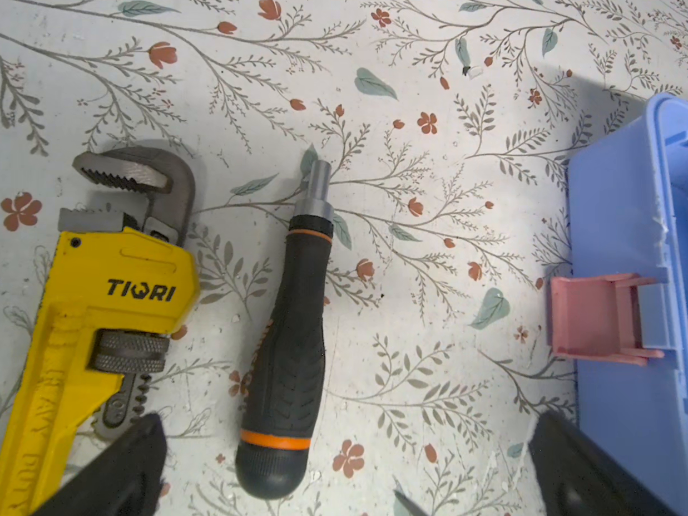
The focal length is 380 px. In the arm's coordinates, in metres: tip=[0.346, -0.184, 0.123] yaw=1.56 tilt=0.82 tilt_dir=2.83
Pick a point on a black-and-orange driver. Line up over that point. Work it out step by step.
Black-and-orange driver: pixel (288, 348)
Where the gripper would land: (291, 398)
Gap right in the image: about -0.002 m
Gap up in the image: about 0.019 m
Image right, in the arm's axes = (cos(yaw), sin(yaw)) = (cos(1.56), sin(1.56)) = (0.011, 1.000)
Image up, in the arm's axes = (-sin(yaw), cos(yaw)) = (-1.000, 0.011)
Move = gap right * image right + gap up * image up = -0.002 * (0.011, 1.000) + 0.019 * (-1.000, 0.011) = (-0.019, -0.002) m
New position = tip + move = (0.346, -0.184) + (-0.019, -0.002) = (0.327, -0.186) m
Length of the move = sqrt((-0.019)^2 + (-0.002)^2) = 0.019 m
Lined up already (within 0.02 m)? 0.019 < 0.02, so yes
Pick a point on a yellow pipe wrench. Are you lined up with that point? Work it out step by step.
Yellow pipe wrench: pixel (85, 326)
Where the gripper would land: (291, 398)
Gap right in the image: about -0.086 m
Gap up in the image: about 0.028 m
Image right, in the arm's axes = (cos(yaw), sin(yaw)) = (cos(1.56), sin(1.56)) = (0.011, 1.000)
Image up, in the arm's axes = (-sin(yaw), cos(yaw)) = (-1.000, 0.011)
Move = gap right * image right + gap up * image up = -0.086 * (0.011, 1.000) + 0.028 * (-1.000, 0.011) = (-0.029, -0.086) m
New position = tip + move = (0.346, -0.184) + (-0.029, -0.086) = (0.317, -0.270) m
Length of the move = sqrt((-0.029)^2 + (-0.086)^2) = 0.091 m
Lined up (within 0.02 m)? 0.091 >= 0.02, so no
